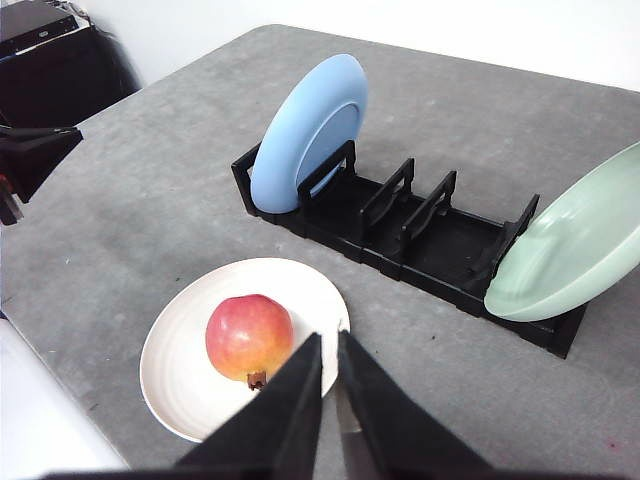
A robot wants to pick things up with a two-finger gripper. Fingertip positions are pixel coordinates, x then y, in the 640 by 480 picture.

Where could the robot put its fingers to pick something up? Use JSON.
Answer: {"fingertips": [[202, 334], [296, 339]]}

